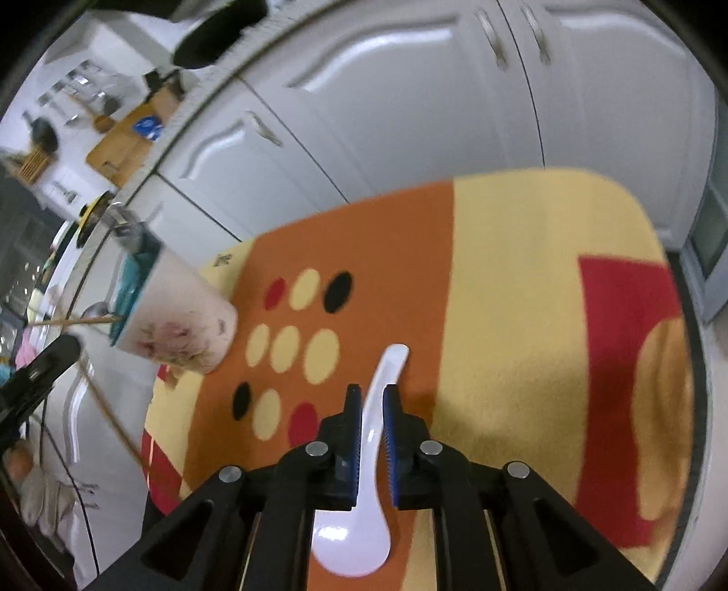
For this image, is the cup at (182, 328) less than 500mm away from the camera?
Answer:
yep
Distance, the spot at pixel (376, 478) to the white ceramic spoon at (364, 496)? Measure in mm. Tell me briefly.
Answer:
approx 12mm
From this vantage point, how far off is the spot at pixel (168, 278)? Measure in mm. Answer in a sentence.
Answer:
The camera is 200mm from the spot at pixel (168, 278).
What's the distance to the spot at pixel (468, 190) from the camera position? Measure in mm. Answer in a sentence.
Answer:
The camera is 197mm from the spot at pixel (468, 190).
